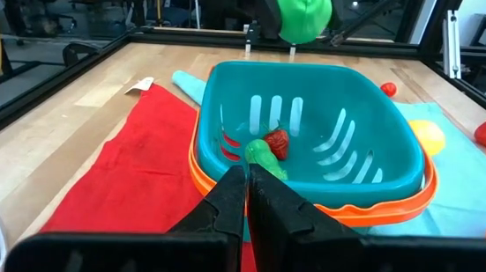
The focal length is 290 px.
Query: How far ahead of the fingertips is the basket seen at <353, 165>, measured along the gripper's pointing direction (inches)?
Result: 6.4
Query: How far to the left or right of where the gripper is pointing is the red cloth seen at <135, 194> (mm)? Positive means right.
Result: -93
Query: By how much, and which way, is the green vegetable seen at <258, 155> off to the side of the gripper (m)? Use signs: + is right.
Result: 0.029
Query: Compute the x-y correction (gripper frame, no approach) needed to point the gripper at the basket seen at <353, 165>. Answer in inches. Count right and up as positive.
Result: [4.9, -3.1]
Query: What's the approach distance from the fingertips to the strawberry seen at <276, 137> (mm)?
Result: 209
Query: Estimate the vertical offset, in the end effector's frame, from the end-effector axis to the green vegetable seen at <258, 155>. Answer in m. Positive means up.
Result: -0.069
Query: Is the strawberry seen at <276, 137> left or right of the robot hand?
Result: right
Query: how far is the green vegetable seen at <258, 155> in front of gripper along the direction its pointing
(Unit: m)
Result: 0.166
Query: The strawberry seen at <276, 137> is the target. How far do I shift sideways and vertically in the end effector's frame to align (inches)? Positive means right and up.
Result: [2.1, -2.6]
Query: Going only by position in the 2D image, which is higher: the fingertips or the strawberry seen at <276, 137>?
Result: the strawberry seen at <276, 137>
